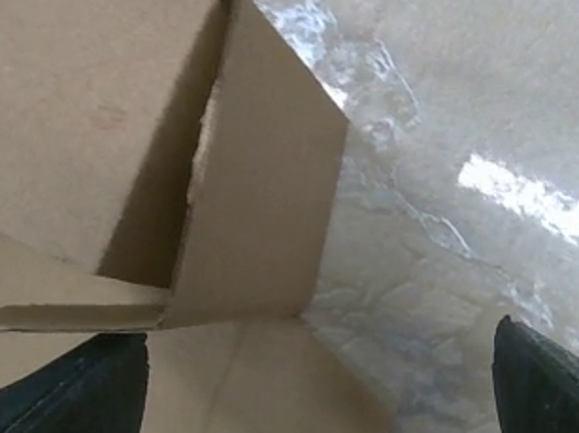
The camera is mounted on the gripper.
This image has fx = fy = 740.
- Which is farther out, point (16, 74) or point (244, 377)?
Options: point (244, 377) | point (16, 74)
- point (244, 377)
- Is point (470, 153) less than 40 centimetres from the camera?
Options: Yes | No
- Yes
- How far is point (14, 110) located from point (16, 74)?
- 0.6 centimetres
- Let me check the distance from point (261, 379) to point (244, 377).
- 0.5 centimetres
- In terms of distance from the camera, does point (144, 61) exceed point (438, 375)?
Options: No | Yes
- No
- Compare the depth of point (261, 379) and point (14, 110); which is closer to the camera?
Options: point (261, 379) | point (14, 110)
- point (14, 110)
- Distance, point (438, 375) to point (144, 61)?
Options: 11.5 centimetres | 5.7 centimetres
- 11.5 centimetres
